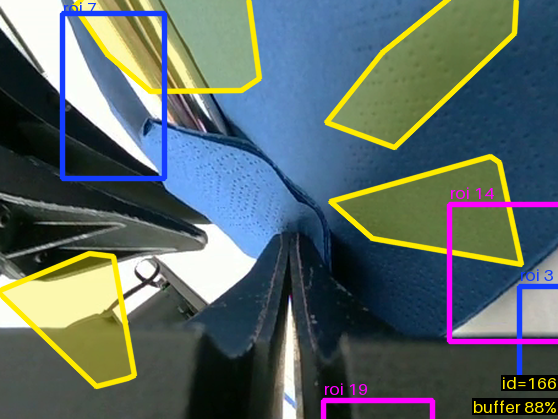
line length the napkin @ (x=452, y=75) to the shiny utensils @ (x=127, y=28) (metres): 0.121
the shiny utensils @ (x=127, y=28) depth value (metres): 0.159
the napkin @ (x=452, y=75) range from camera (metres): 0.081
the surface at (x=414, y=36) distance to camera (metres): 0.083
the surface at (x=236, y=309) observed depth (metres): 0.086
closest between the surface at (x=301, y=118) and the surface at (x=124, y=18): surface at (x=301, y=118)
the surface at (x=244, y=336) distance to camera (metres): 0.073
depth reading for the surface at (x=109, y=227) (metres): 0.198
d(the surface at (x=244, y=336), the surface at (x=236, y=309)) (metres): 0.013
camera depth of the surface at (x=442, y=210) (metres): 0.103
